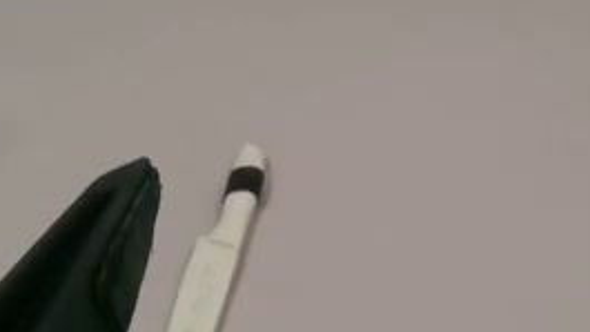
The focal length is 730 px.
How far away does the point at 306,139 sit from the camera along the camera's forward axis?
468 millimetres

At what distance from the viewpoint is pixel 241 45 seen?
0.56 meters

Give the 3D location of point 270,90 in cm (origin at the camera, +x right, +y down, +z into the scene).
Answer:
(-1.5, -5.2, 51.2)

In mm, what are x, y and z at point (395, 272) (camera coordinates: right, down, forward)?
(54, 57, 380)

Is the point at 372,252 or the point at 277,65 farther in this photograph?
the point at 277,65

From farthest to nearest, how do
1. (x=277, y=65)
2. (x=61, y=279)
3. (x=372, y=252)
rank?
(x=277, y=65), (x=372, y=252), (x=61, y=279)

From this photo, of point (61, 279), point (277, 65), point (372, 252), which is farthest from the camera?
point (277, 65)

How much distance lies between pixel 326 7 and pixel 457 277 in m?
0.29

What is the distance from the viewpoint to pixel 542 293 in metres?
0.36

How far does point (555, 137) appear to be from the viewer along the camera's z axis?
0.45 m

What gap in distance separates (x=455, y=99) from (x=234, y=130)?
0.15 metres

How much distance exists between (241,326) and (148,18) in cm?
31.9

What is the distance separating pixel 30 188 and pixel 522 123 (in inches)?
12.13

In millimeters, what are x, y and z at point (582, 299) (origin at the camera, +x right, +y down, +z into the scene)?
(147, 68, 354)

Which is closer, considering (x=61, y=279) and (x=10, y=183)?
(x=61, y=279)

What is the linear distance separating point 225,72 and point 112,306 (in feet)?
1.45

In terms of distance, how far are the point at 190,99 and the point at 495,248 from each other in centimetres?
23.8

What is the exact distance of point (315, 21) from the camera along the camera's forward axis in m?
0.58

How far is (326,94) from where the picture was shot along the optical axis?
1.645 feet

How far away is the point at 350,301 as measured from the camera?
37.0 cm

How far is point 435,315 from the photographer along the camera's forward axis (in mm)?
358

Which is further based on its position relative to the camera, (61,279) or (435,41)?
(435,41)

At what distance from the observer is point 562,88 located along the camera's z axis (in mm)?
485
